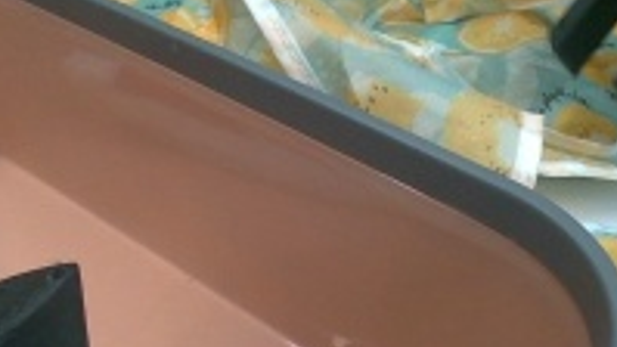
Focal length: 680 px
> What is the true 3D distance from the point at (190, 171) to the point at (401, 237) (m)? Roughly is fine.
about 0.07 m
> How far away from the viewer does the point at (289, 85) sit (m)? Roughly is fine.
about 0.17 m
> Out of the point at (190, 171) and the point at (420, 165), which is closer in?
the point at (420, 165)
